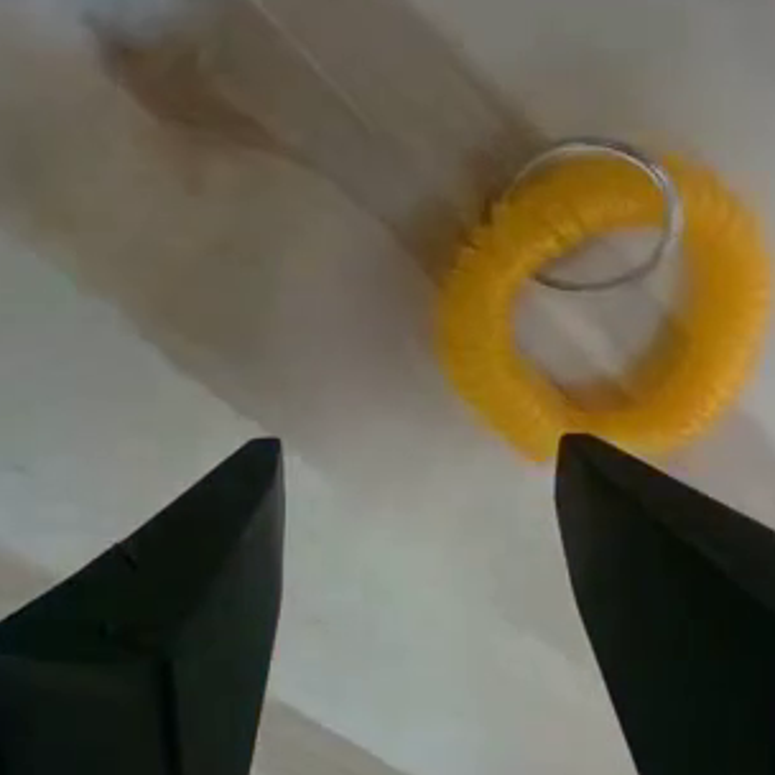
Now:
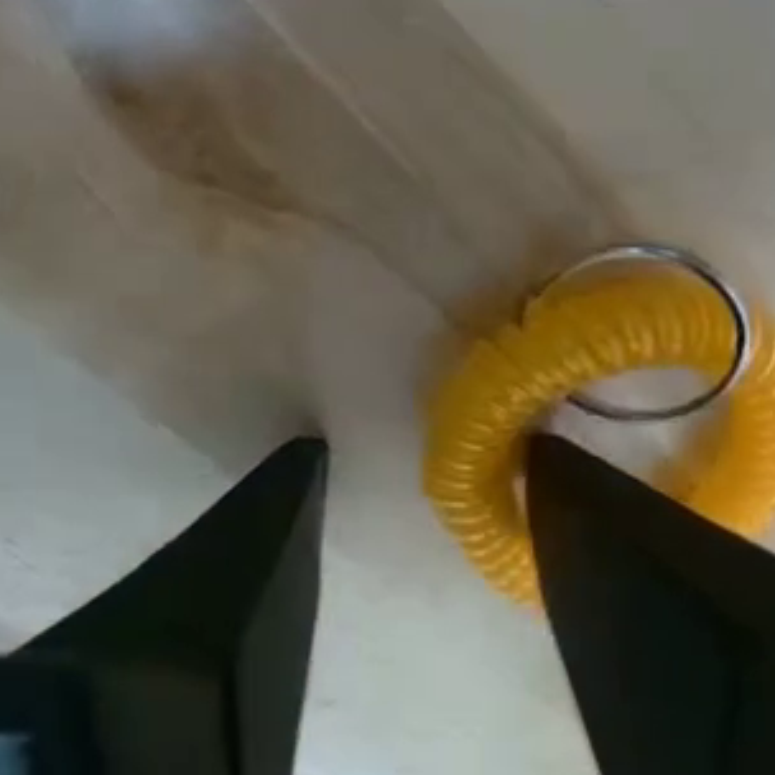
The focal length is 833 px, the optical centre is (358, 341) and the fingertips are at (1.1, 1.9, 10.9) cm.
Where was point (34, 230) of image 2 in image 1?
[48, 176]
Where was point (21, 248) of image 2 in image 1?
[38, 193]
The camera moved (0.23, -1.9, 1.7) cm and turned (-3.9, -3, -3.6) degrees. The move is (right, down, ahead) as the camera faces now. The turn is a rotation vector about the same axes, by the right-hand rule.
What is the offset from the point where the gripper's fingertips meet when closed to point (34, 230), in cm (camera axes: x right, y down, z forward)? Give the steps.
In image 1: (48, 176)
Lens distortion: small
Without the rotation = (48, 176) rotated by (3.9, 3, 3.6) degrees = (105, 102)
Parallax in y = 102 − 230 = -128 px
Pixels from centre = 102 − 341 = -239 px
Depth = (focal length × move down − pixels from centre × move ahead) ÷ parallax = (833 × (-1.9) − (-239) × 1.7) ÷ (-128) = (-1582.7 − (-406.3)) ÷ (-128) = -1176.4 ÷ (-128) = 9.2 cm
Right of the camera = (x − centre x) × depth ÷ focal length = (34 − 358) × 9.2 ÷ 833 = -3.6 cm
Down from the camera = (y − centre y) × depth ÷ focal length = (230 − 341) × 9.2 ÷ 833 = -1.2 cm
Offset = (right, down, depth) − fingertips = (-3.6, -1.2, 9.2) − (1.1, 1.9, 10.9) = (-4.7, -3.1, -1.7) cm
Is that point where the fingertips would close? no
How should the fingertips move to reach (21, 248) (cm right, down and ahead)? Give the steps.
In image 1: (38, 193)
Lens distortion: small
Without the rotation = (38, 193) rotated by (3.9, 3, 3.6) degrees = (94, 118)
Parallax in y = 118 − 248 = -130 px
Pixels from centre = 118 − 341 = -223 px
Depth = (focal length × move down − pixels from centre × move ahead) ÷ parallax = (833 × (-1.9) − (-223) × 1.7) ÷ (-130) = (-1582.7 − (-379.1)) ÷ (-130) = -1203.6 ÷ (-130) = 9.3 cm
Right of the camera = (x − centre x) × depth ÷ focal length = (21 − 358) × 9.3 ÷ 833 = -3.8 cm
Down from the camera = (y − centre y) × depth ÷ focal length = (248 − 341) × 9.3 ÷ 833 = -1.0 cm
Offset = (right, down, depth) − fingertips = (-3.8, -1.0, 9.3) − (1.1, 1.9, 10.9) = (-4.9, -2.9, -1.6) cm
Is that point where the fingertips would close? no
